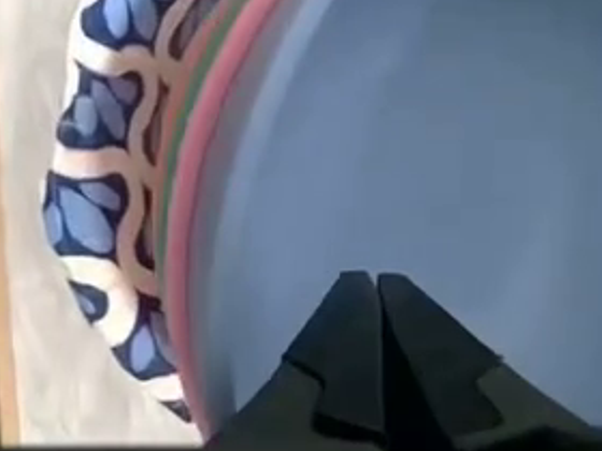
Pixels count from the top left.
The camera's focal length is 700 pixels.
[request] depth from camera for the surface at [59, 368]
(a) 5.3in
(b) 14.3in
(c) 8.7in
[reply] c
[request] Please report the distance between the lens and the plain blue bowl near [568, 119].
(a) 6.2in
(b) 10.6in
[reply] a
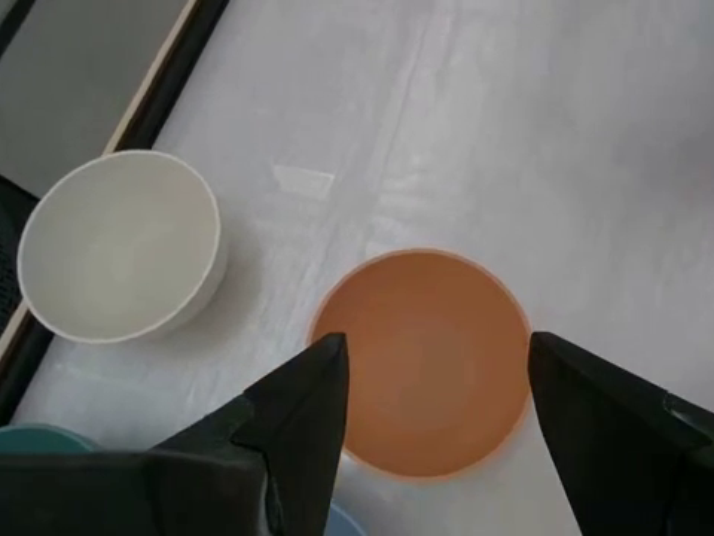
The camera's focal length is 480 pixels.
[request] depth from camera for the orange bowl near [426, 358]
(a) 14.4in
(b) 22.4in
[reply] a
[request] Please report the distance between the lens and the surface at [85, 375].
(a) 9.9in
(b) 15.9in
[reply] b
